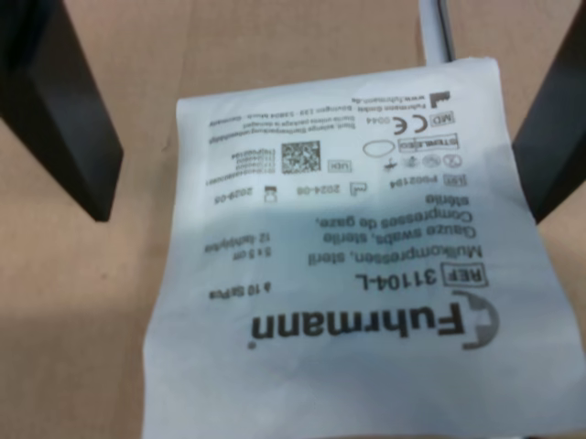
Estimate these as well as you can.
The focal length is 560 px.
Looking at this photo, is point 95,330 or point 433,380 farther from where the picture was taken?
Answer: point 95,330
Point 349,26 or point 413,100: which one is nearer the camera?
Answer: point 413,100
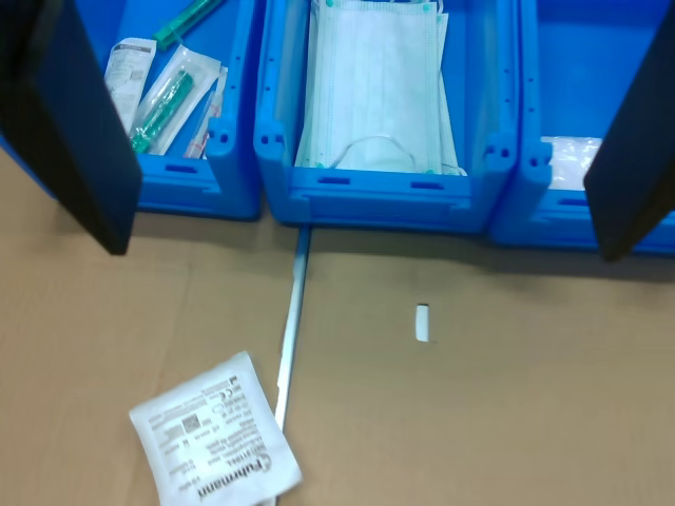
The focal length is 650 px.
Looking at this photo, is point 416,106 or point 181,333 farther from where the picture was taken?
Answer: point 416,106
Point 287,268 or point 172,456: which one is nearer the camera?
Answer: point 172,456
